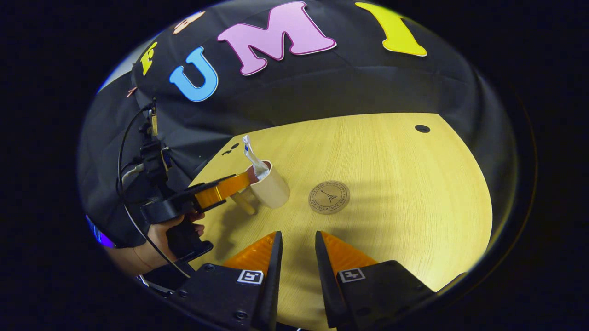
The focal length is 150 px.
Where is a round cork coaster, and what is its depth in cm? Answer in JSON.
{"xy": [330, 193], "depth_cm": 29.4}
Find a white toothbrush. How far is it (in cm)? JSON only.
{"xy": [260, 168], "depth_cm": 26.5}
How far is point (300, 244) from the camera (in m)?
0.232
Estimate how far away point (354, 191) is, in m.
0.276
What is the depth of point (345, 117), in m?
0.523
